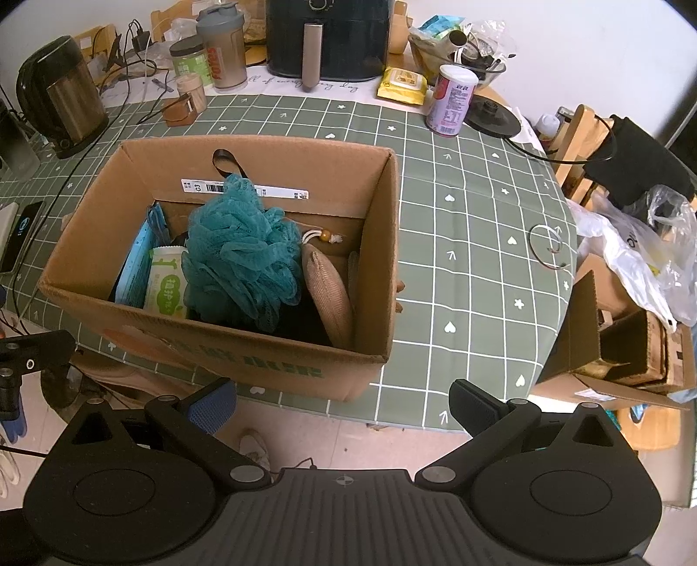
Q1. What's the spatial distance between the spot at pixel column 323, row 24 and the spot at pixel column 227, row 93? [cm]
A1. 24.8

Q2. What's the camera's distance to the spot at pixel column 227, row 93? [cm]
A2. 54.5

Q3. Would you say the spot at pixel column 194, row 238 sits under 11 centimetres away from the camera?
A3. No.

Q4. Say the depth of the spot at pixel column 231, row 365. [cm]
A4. 23.2

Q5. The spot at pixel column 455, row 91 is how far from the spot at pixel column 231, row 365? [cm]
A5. 50.3

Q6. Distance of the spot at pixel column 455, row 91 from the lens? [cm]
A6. 42.2

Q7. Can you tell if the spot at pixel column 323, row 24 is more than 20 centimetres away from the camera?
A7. Yes.

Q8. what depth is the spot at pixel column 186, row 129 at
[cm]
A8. 49.0

